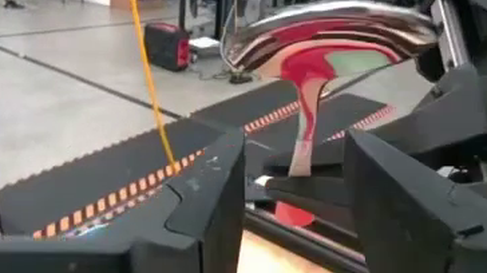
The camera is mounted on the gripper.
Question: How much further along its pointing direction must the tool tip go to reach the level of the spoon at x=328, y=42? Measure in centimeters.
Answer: I'd say 5.8 centimeters.

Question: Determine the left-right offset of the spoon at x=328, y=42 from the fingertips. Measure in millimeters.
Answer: About 18 millimeters right.

